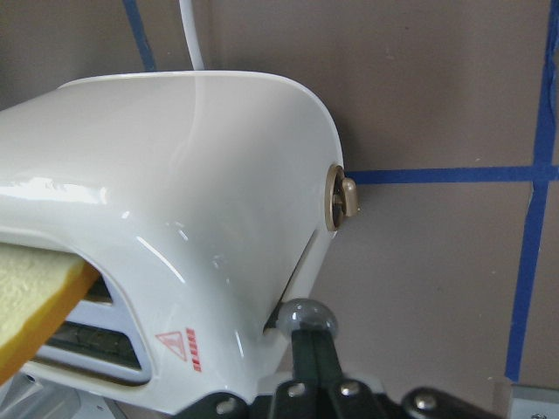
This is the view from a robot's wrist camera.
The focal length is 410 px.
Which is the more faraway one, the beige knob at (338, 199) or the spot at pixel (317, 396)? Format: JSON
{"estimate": "beige knob at (338, 199)"}
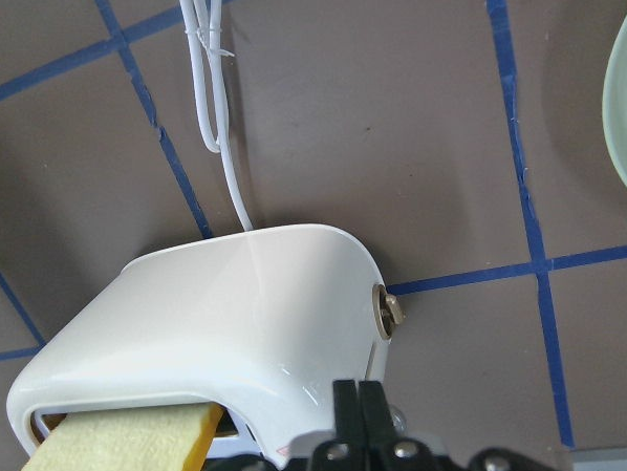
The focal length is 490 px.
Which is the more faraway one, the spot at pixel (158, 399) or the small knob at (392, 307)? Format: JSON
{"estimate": "small knob at (392, 307)"}
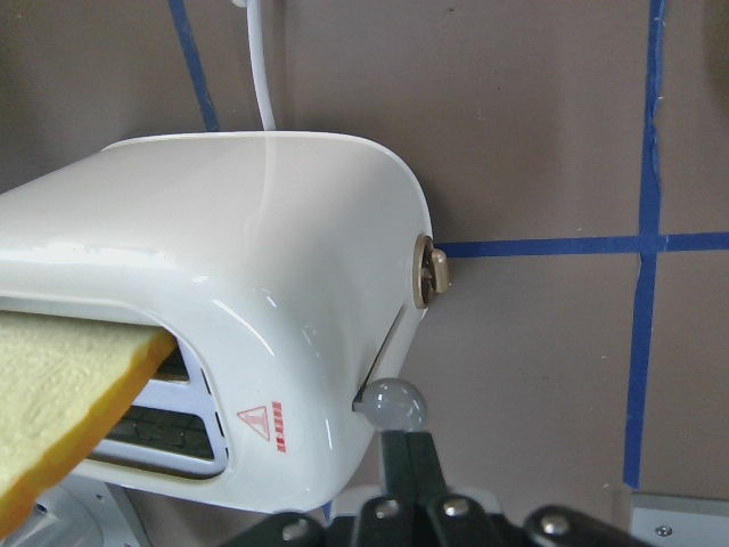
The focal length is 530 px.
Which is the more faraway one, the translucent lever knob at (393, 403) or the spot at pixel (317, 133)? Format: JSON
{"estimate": "spot at pixel (317, 133)"}
